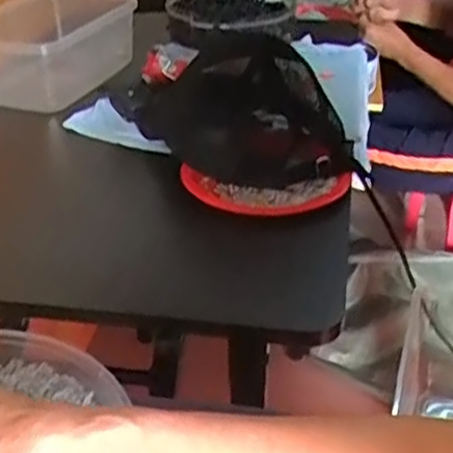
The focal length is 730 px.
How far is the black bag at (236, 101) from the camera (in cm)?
76.7
